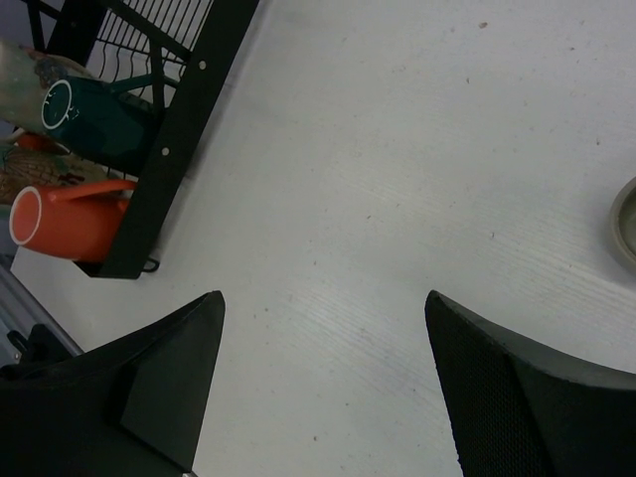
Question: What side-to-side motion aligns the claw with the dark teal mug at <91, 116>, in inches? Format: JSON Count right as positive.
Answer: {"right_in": -8.2}

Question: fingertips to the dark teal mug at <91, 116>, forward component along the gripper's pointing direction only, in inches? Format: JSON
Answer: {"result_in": 8.9}

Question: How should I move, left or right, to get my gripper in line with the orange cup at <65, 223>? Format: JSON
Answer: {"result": "left"}

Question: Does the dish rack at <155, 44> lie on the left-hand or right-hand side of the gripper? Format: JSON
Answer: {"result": "left"}

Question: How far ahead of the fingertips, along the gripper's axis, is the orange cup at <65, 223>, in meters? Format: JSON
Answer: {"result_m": 0.171}

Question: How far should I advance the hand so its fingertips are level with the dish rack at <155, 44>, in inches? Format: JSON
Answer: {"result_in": 10.9}

